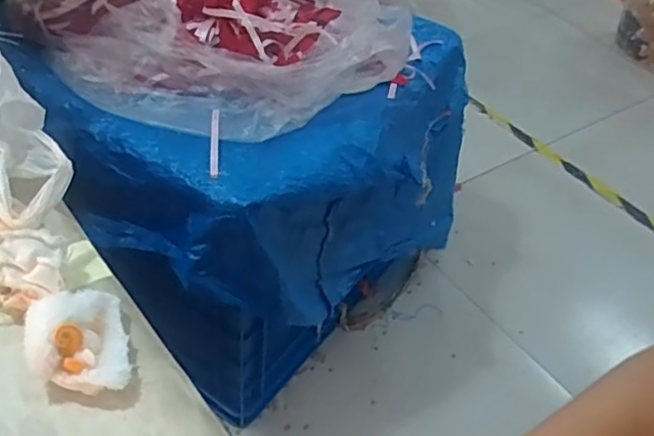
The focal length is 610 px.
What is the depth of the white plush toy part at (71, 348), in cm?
36.0
